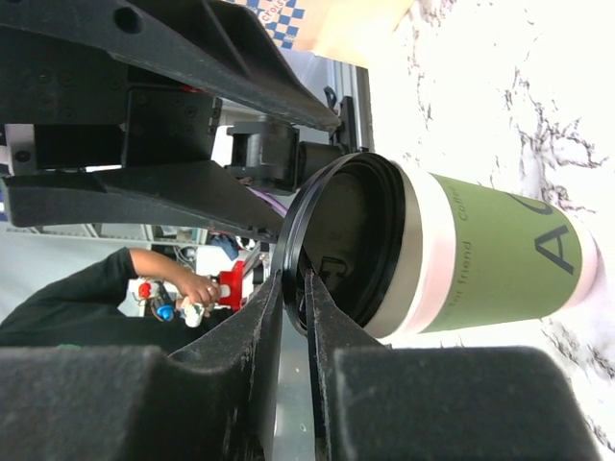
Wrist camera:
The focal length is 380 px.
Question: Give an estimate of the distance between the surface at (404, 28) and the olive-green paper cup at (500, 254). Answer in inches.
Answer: roughly 13 inches

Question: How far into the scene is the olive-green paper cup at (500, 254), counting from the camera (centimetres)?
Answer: roughly 15 centimetres

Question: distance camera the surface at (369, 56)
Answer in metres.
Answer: roughly 0.44 metres

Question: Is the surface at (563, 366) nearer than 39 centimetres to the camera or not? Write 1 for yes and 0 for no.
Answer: 1

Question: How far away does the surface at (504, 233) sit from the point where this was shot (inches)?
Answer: roughly 6 inches

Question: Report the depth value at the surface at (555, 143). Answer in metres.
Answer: roughly 0.22 metres

